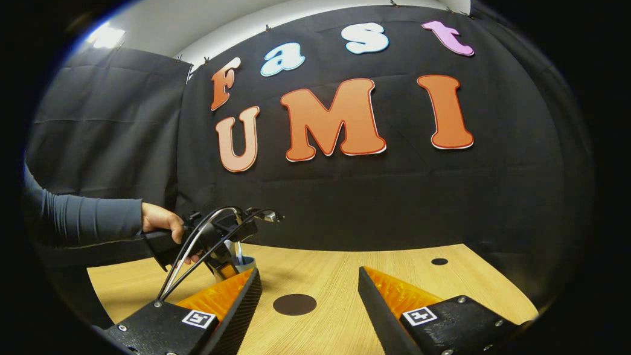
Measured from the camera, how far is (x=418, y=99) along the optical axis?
0.546 meters

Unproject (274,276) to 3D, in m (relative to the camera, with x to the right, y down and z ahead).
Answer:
(-0.129, 0.356, 0.531)

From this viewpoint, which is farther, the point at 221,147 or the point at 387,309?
the point at 221,147

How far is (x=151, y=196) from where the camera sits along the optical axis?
76.4cm

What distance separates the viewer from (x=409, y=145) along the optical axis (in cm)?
57.4

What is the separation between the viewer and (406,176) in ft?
1.932

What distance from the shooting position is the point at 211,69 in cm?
92.4

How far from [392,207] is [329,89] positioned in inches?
20.98

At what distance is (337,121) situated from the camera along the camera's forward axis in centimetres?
65.2

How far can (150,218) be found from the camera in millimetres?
244

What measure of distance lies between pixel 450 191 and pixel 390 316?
62.3cm

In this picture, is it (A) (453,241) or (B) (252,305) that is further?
(A) (453,241)

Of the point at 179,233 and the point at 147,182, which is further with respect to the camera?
the point at 147,182

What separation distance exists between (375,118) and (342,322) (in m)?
0.659

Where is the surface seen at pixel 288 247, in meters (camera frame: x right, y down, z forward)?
(-0.119, 0.349, 0.795)

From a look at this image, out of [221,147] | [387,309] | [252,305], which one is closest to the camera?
[387,309]

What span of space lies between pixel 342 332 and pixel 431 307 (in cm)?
30.8

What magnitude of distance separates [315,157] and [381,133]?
0.257 metres

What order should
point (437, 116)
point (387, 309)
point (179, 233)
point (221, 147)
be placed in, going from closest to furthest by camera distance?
point (387, 309) → point (179, 233) → point (437, 116) → point (221, 147)

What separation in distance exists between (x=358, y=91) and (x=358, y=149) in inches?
9.59

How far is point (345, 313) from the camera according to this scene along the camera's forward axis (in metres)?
0.312

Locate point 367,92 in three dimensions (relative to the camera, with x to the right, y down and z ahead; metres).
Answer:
(0.185, -0.342, 0.607)

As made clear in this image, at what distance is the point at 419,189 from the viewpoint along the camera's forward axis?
0.577m
